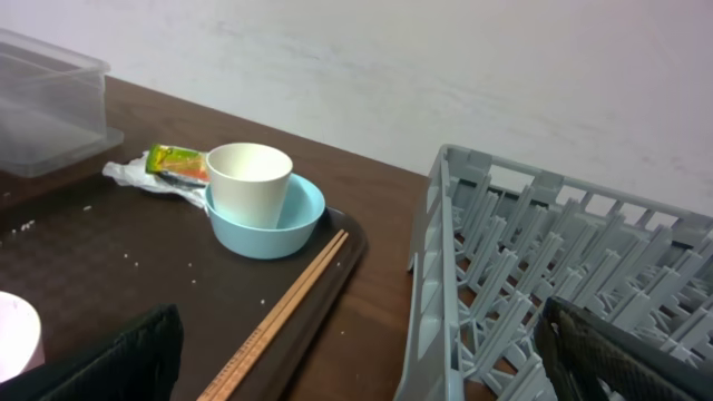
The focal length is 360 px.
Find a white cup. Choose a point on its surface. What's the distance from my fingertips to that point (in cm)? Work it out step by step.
Where the fingertips would meet: pixel (352, 331), depth ≈ 9.5 cm
White cup: pixel (248, 166), depth ≈ 34.9 cm
Ahead = object depth - fingertip depth = 34.9 - 9.5 = 25.4 cm
Right of the fingertips ≈ -10.0 cm
Down from the fingertips ≈ -6.6 cm
Straight-line distance = √(ahead² + right² + down²) = √(25.4² + (-10.0)² + (-6.6)²) = 28.1 cm
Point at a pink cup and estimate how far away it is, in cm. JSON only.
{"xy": [20, 326], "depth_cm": 16.0}
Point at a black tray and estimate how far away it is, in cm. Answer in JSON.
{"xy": [68, 271], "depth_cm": 28.7}
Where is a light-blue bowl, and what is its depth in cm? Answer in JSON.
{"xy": [253, 243], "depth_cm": 32.8}
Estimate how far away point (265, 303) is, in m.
0.305
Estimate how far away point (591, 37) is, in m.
0.480
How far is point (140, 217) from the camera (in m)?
0.362
